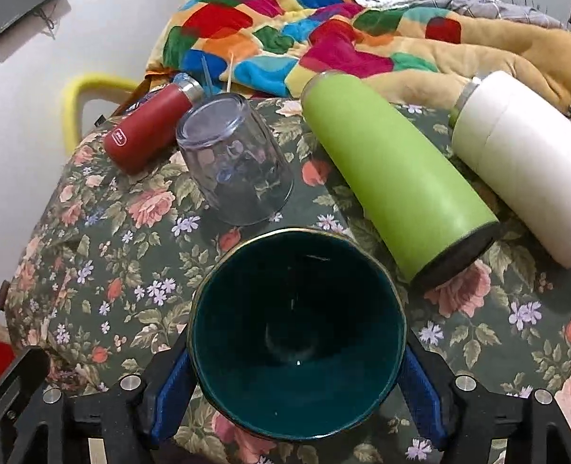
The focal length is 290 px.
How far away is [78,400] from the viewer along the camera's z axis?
0.196ft

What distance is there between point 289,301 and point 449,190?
100 mm

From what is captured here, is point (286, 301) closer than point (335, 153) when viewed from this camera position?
Yes

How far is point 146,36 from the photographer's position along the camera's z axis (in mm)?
1225

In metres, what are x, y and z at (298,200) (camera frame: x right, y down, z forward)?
(0.010, -0.025, 0.230)

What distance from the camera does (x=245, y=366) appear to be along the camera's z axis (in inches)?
4.35

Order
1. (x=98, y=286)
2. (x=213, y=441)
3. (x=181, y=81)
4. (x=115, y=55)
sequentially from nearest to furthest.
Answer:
(x=213, y=441) < (x=98, y=286) < (x=181, y=81) < (x=115, y=55)

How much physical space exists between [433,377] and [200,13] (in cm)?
83.0

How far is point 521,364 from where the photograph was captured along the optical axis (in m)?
0.13

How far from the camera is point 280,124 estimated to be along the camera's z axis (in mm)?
280

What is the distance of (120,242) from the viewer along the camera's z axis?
0.27 meters

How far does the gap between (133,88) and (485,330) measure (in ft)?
5.25

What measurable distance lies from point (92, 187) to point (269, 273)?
41.8 centimetres

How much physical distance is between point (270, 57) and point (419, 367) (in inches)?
24.03

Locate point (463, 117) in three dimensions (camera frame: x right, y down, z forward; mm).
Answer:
(119, -79, 160)

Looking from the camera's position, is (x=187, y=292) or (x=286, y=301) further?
(x=187, y=292)

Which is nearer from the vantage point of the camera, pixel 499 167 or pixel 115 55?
pixel 499 167

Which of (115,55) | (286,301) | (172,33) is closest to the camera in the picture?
(286,301)

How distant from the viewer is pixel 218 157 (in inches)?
7.00

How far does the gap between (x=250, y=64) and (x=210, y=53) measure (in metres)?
0.11

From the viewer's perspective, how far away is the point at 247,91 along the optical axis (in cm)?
51.1

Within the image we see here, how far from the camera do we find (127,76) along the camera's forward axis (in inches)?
47.56

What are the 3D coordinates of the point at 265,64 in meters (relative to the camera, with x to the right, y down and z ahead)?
(-0.041, -0.330, 0.510)
